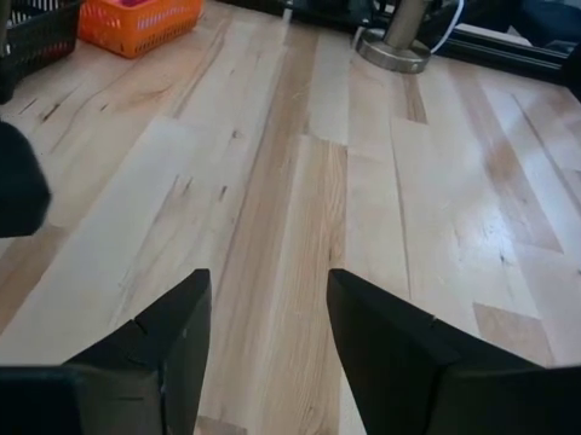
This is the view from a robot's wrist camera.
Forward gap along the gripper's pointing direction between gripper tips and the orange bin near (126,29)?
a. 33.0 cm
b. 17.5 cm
a
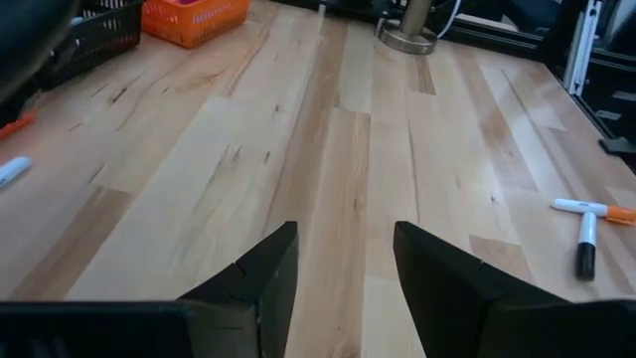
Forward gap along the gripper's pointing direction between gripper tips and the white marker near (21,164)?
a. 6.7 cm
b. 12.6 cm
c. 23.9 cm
b
